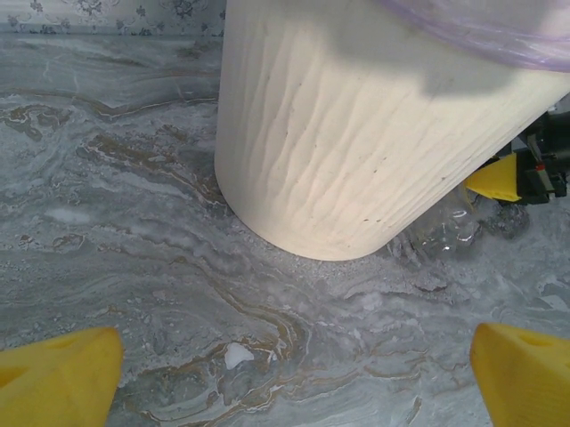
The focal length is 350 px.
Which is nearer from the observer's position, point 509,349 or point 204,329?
point 509,349

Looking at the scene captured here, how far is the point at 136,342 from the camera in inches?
9.75

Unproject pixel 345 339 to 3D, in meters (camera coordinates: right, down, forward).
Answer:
(0.047, 0.106, 0.294)

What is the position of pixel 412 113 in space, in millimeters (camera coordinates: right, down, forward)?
(62, -51, 176)

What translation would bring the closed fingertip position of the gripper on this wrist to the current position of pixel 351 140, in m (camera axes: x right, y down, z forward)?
(0.034, -0.077, 0.107)

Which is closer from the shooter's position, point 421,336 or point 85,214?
point 85,214

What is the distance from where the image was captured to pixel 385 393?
0.910 ft

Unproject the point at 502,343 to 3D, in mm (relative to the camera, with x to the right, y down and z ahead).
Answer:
(49, 30, 80)

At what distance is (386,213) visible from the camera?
10.09 inches

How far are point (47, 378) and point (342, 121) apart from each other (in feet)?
0.553

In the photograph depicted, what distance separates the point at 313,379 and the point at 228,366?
6.7cm

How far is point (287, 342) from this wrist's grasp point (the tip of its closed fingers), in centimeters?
19.8

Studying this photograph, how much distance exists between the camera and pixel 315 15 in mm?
160

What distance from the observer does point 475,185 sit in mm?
421

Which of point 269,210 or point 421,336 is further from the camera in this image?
point 421,336

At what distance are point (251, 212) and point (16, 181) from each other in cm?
19.9

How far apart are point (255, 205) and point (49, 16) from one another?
36.8 cm

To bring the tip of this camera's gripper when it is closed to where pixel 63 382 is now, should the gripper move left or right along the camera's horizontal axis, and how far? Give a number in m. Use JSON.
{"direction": "left", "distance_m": 0.048}

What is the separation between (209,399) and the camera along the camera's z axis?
0.241 metres

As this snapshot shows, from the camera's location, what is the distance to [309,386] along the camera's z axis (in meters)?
0.264

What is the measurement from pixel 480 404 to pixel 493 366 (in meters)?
0.271

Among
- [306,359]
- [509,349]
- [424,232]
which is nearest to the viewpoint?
[509,349]

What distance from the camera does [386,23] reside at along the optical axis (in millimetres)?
147

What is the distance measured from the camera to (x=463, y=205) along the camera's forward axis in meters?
0.440

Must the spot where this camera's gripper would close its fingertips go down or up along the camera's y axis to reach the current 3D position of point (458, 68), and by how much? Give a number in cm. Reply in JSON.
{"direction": "up", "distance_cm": 9.9}

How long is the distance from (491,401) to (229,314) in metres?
0.219

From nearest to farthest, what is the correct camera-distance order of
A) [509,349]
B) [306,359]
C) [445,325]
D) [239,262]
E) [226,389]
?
[509,349]
[226,389]
[306,359]
[239,262]
[445,325]
